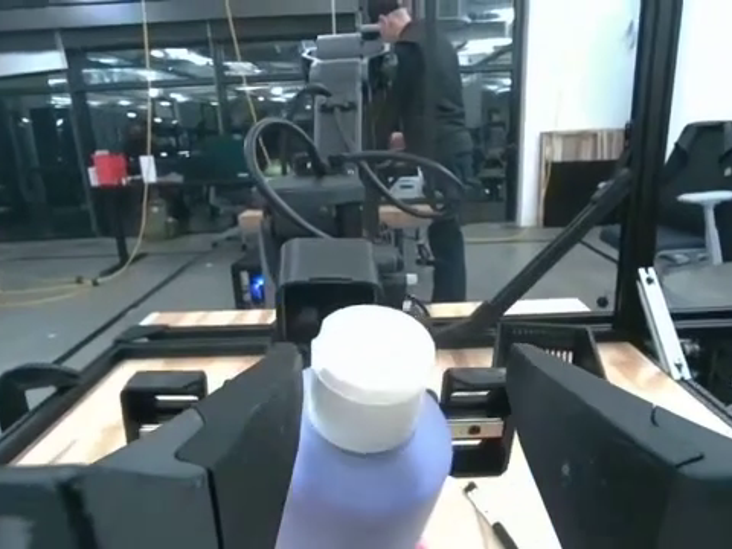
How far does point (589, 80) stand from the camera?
3573mm

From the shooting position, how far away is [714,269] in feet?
7.571

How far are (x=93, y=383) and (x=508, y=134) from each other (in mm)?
3665

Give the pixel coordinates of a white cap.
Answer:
(369, 374)

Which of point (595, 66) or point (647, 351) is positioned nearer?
point (647, 351)

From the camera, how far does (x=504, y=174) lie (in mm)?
3824

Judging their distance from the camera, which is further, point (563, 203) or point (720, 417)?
point (563, 203)

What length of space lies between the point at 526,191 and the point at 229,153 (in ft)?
7.362

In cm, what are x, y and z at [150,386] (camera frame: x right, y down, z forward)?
(-9.4, 4.9, 21.6)

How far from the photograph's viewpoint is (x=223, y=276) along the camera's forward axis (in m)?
3.549

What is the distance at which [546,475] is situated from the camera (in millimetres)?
88

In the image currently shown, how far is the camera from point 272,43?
3.720 m

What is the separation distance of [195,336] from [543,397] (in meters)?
0.712

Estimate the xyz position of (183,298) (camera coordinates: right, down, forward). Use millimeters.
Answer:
(-1167, 152, 3172)

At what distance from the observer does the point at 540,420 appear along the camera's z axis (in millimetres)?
89

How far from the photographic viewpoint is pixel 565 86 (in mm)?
3584

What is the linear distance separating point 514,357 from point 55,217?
4.667 metres
